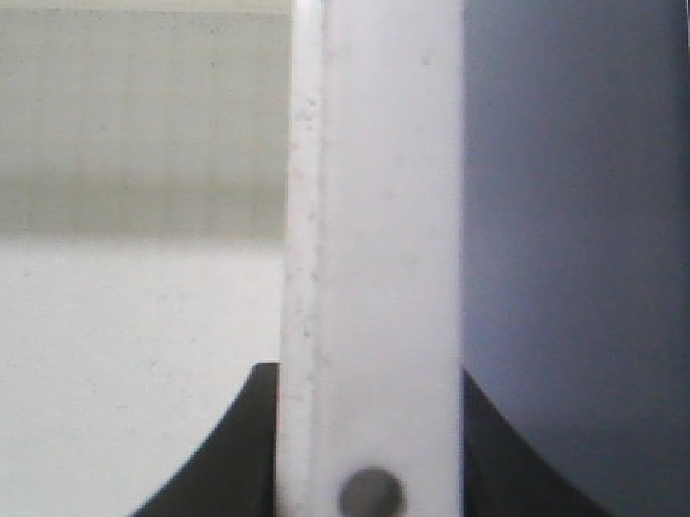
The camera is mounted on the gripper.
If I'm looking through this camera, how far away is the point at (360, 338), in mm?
92 millimeters from the camera.
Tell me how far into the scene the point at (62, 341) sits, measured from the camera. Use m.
The point at (62, 341) sits about 0.301 meters away.
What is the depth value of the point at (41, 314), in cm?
The depth is 30.4 centimeters.
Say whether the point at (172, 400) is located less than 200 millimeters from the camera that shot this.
no
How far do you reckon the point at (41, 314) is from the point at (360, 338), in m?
About 0.245 meters, straight-line.
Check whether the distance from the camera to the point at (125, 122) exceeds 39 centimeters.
no
